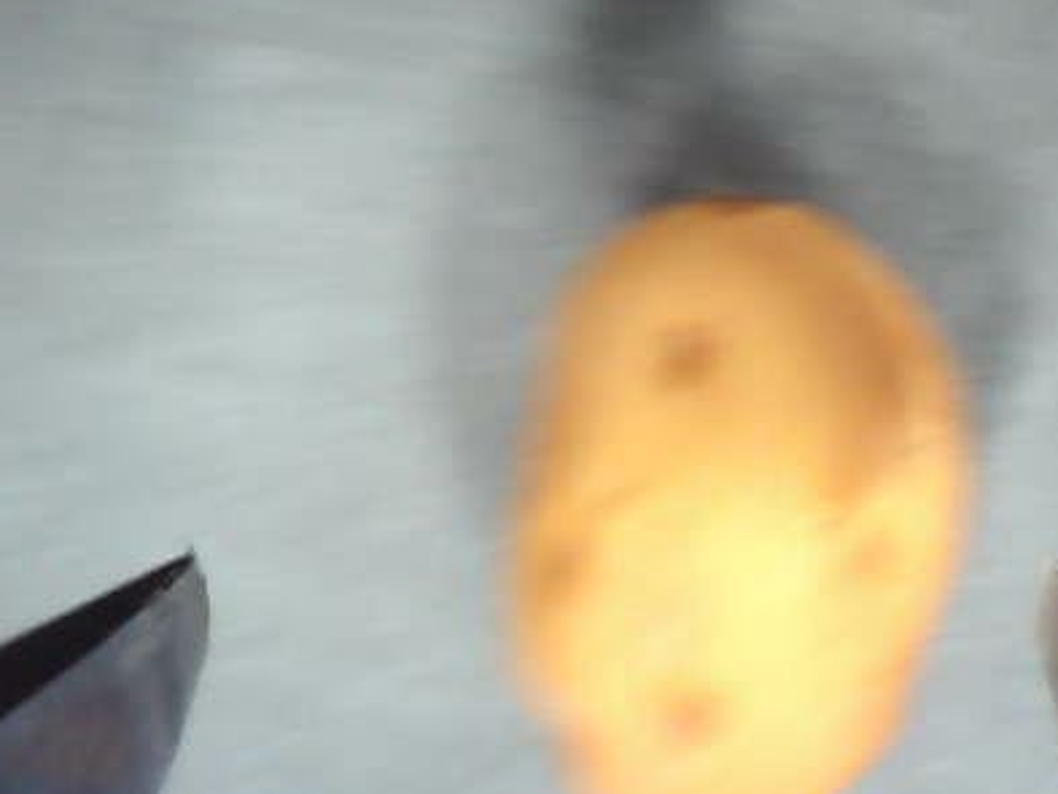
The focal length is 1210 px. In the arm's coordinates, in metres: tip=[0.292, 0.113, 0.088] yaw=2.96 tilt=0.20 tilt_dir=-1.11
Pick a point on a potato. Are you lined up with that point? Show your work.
Potato: at (741, 510)
Going straight down, the gripper lands at: (669, 509)
Gap right in the picture ≈ 0.009 m
Gap up in the picture ≈ 0.001 m
Picture right, in the arm's axes = (cos(yaw), sin(yaw)) = (cos(2.96), sin(2.96)) = (-0.984, 0.181)
Picture up, in the arm's axes = (-sin(yaw), cos(yaw)) = (-0.181, -0.984)
Move = gap right × picture right + gap up × picture up = 0.009 × (-0.984, 0.181) + 0.001 × (-0.181, -0.984) = (-0.009, 0.001) m
Goal = tip + move = (0.292, 0.113) + (-0.009, 0.001) = (0.283, 0.114) m
Distance to move = √((-0.009)² + 0.001²) = 0.009 m
Lined up (within 0.02 m)? 0.009 < 0.02, so yes
